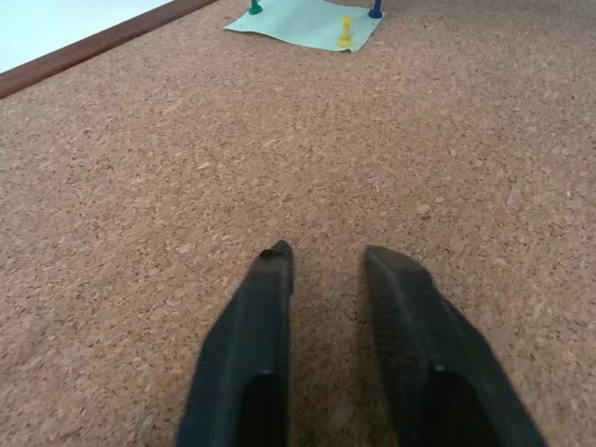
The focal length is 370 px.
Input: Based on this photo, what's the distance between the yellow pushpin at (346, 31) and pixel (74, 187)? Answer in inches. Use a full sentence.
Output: A string stretched from the yellow pushpin at (346, 31) to pixel (74, 187) would measure 5.8 inches.
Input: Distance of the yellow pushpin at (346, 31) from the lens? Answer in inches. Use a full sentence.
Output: The scene depth at the yellow pushpin at (346, 31) is 7.4 inches.
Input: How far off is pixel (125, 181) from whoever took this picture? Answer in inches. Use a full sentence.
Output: Measured from the camera, pixel (125, 181) is 5.3 inches away.
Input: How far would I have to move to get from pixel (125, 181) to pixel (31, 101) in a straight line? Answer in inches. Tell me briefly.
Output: Straight-line distance, pixel (125, 181) to pixel (31, 101): 3.2 inches.
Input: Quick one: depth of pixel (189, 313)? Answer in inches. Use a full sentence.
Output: Pixel (189, 313) has a depth from the camera of 4.0 inches.
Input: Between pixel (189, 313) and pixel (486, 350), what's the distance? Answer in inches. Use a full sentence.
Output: In the real scene, pixel (189, 313) and pixel (486, 350) are separated by 2.9 inches, point to point.
